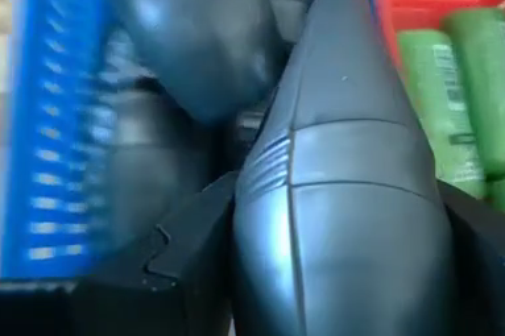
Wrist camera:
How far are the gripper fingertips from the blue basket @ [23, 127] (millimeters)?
Around 88 mm, I'd say.
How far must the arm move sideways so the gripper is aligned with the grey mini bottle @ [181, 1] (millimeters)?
From here, 39 mm to the left.
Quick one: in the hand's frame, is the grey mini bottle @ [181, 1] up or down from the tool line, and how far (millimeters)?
Nudge it 45 mm up.
